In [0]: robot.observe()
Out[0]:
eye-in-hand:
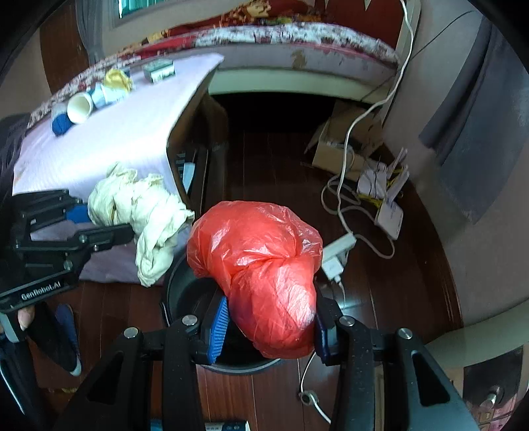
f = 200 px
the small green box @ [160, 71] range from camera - 0.28 m
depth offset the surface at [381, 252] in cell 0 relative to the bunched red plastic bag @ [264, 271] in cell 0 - 0.50 m
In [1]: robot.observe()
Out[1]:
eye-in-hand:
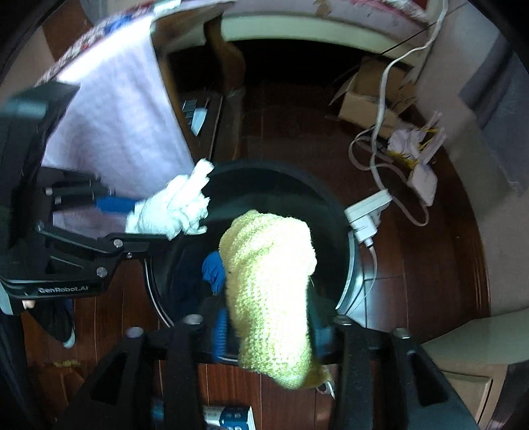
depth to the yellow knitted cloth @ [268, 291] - 0.09 m
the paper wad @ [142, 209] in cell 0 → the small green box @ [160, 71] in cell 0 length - 0.37 m
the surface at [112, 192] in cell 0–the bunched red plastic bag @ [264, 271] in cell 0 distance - 0.14 m
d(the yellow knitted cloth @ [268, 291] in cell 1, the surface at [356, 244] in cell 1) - 0.15 m
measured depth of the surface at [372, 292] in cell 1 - 0.41 m
